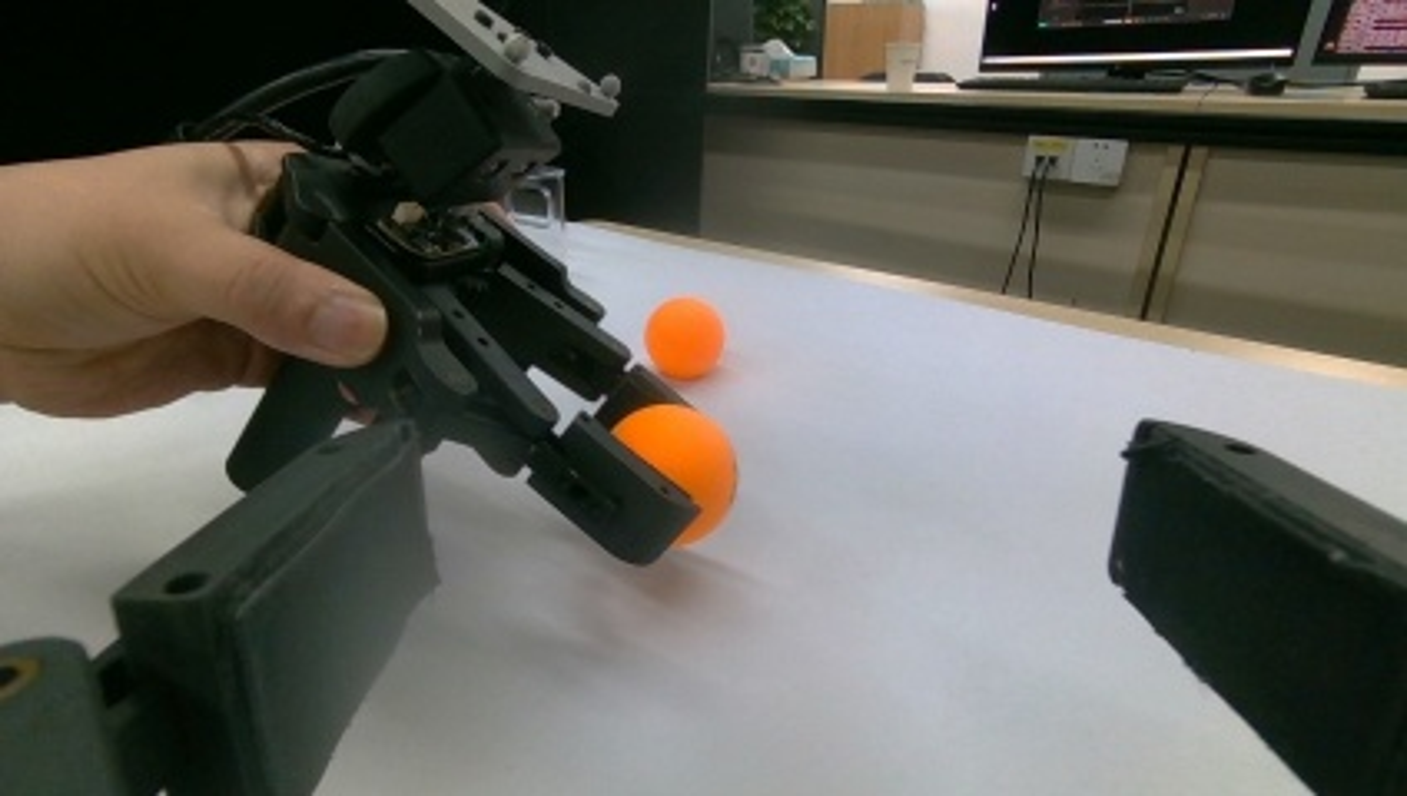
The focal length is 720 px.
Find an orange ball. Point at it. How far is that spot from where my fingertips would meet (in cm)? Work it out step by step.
Where the fingertips would meet: at (759, 439), depth: about 11.2 cm
Orange ball: at (671, 436), depth: about 19.4 cm
Forward = object depth - fingertip depth = 19.4 - 11.2 = 8.2 cm
Right of the fingertips: about -1.7 cm
Down from the fingertips: about 0.4 cm
Straight-line distance = sqrt(forward^2 + right^2 + down^2) = sqrt(8.2^2 + (-1.7)^2 + 0.4^2) = 8.4 cm
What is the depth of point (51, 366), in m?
0.198
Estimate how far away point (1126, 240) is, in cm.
140.2
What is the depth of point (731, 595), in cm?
21.9
